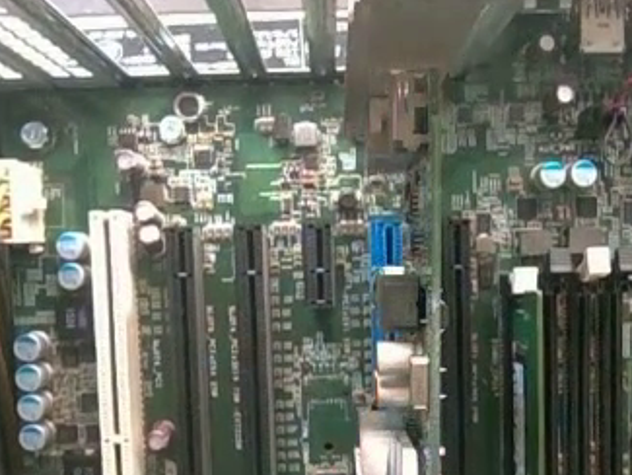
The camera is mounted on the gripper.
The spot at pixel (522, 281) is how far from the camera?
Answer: Around 21.5 centimetres.
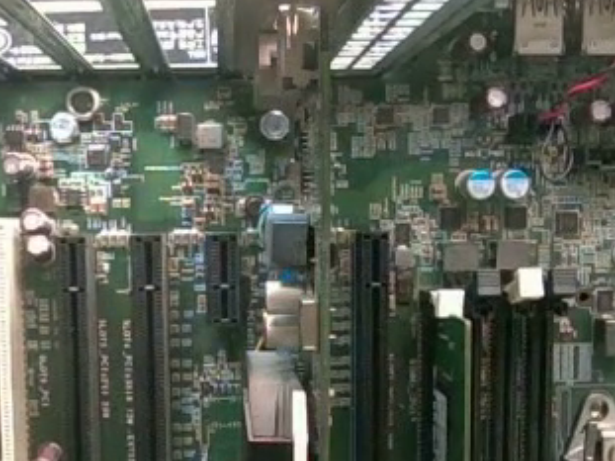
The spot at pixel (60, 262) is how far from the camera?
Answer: Around 20.7 centimetres.
